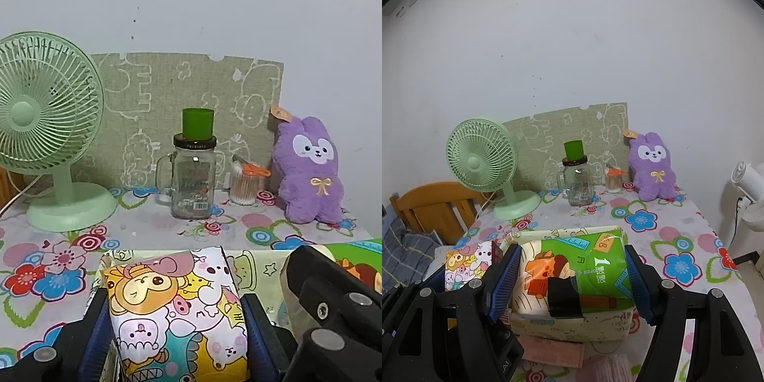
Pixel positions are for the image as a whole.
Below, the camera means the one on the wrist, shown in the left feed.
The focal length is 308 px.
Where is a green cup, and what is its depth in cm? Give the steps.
Pixel: (198, 124)
Edge pixels: (182, 124), (213, 124)
Apparent size = 213 - 182 = 31 px
True size: about 5.0 cm
Distance = focal length * true size / apparent size = 308 * 5.0 / 31 = 49.7 cm
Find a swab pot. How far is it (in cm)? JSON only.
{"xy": [244, 186], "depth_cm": 57.8}
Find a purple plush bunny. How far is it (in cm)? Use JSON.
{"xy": [313, 168], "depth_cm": 51.8}
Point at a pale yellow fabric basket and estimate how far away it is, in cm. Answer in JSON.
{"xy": [254, 268], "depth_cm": 28.8}
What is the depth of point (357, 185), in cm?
66.4
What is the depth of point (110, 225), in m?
0.519
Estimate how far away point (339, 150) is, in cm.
62.4
